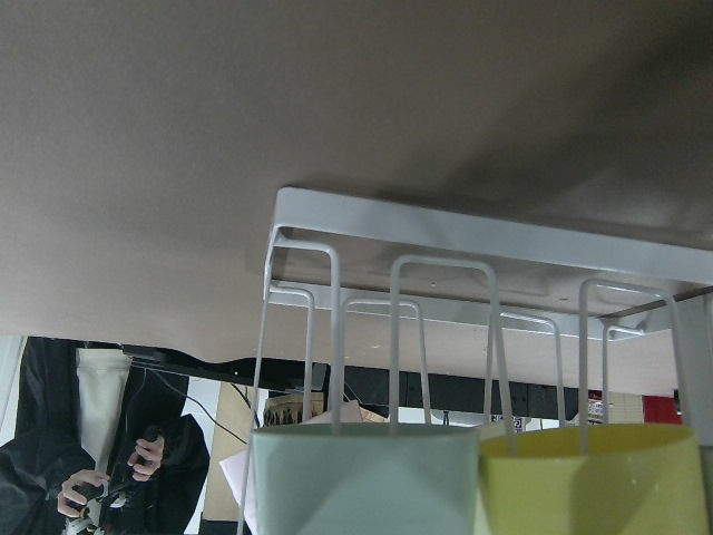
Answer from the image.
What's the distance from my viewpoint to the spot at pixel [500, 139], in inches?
~5.6 in
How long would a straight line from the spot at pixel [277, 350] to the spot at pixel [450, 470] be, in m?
~0.449 m
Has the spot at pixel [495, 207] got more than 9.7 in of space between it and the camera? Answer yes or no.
no
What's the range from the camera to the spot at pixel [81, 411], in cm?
~135.1 cm
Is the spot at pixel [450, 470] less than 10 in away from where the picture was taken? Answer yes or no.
yes
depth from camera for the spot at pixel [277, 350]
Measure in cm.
~58.1 cm
